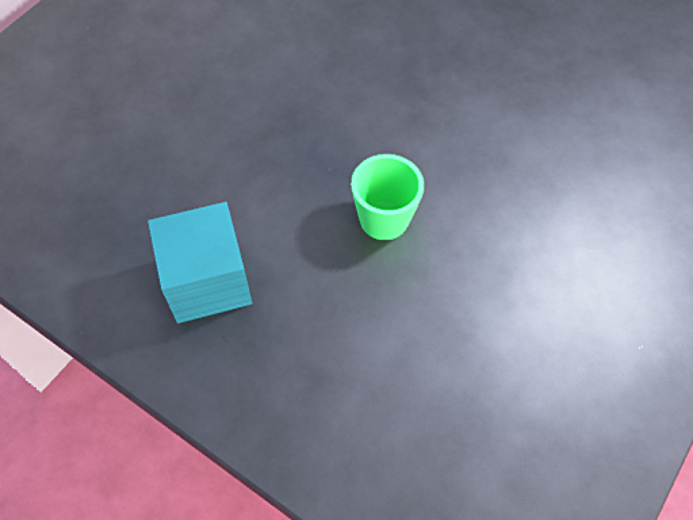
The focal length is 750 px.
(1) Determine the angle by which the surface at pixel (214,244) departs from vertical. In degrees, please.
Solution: 90 deg
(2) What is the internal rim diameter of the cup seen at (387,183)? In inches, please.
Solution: 2.0 in
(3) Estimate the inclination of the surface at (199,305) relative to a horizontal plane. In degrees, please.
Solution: 90 deg
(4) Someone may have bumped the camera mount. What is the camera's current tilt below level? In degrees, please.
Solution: 62 deg
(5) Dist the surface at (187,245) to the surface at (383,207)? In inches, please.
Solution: 7.0 in
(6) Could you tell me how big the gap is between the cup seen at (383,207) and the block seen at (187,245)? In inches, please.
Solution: 3.9 in
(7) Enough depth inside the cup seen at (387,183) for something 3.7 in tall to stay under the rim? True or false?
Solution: false
